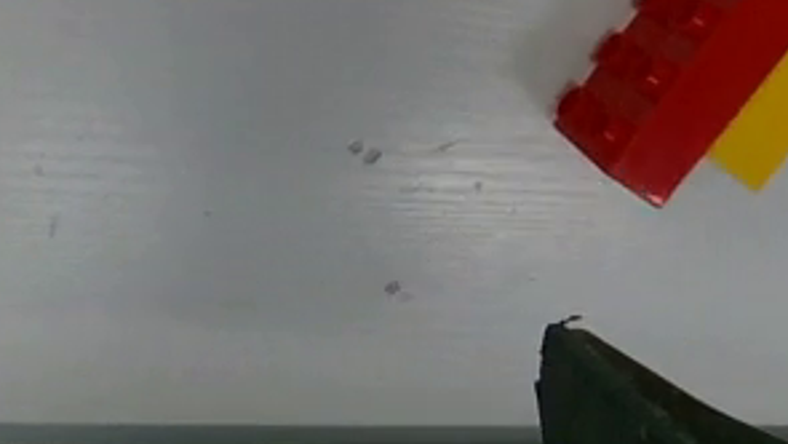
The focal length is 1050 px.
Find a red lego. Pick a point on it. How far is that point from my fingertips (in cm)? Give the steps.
Where the fingertips would meet: at (256, 343), depth ≈ 14.9 cm
Red lego: at (722, 17), depth ≈ 23.1 cm
Forward = object depth − fingertip depth = 23.1 − 14.9 = 8.2 cm
Right of the fingertips ≈ 10.0 cm
Down from the fingertips ≈ -6.3 cm
Straight-line distance = √(forward² + right² + down²) = √(8.2² + 10.0² + (-6.3)²) = 14.4 cm
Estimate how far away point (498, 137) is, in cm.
26.7
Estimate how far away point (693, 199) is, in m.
0.286
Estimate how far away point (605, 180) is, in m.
0.278
